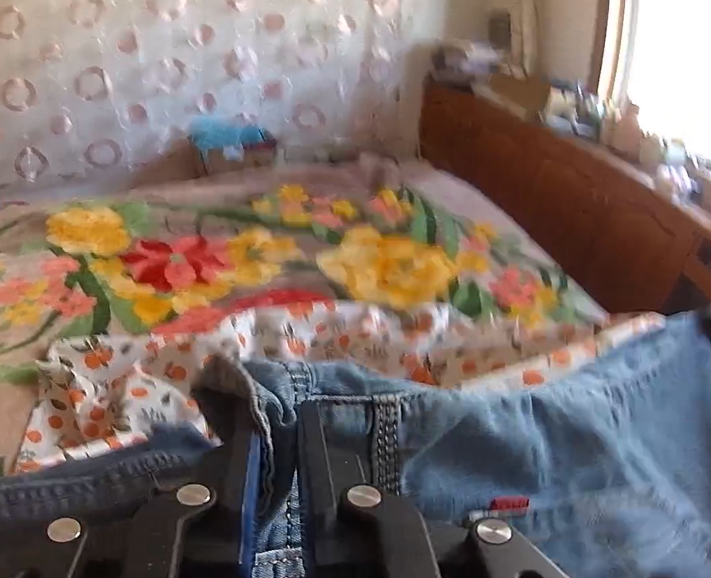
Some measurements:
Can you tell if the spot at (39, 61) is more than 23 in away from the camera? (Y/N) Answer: Y.
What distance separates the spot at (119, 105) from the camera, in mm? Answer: About 1336 mm.
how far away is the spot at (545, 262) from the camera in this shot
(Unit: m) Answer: About 1.012 m.
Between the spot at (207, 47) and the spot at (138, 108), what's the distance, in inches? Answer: About 14.5 in.
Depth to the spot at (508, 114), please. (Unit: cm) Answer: About 154.1 cm.
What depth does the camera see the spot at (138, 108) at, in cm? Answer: About 138.5 cm.
